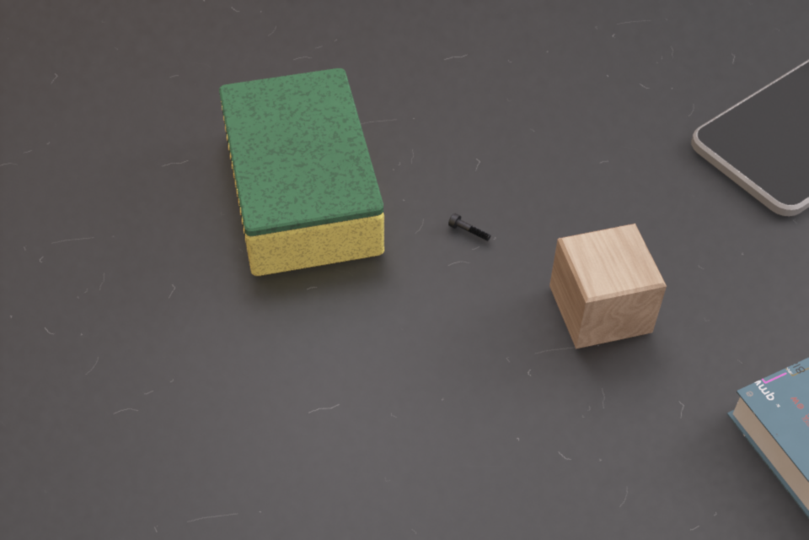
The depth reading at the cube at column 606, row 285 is 53 centimetres.
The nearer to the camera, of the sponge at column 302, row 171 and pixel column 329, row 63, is the sponge at column 302, row 171.
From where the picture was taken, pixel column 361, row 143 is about 59 centimetres away.
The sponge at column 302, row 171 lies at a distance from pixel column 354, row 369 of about 10 centimetres.
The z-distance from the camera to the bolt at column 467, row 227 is 60 centimetres.
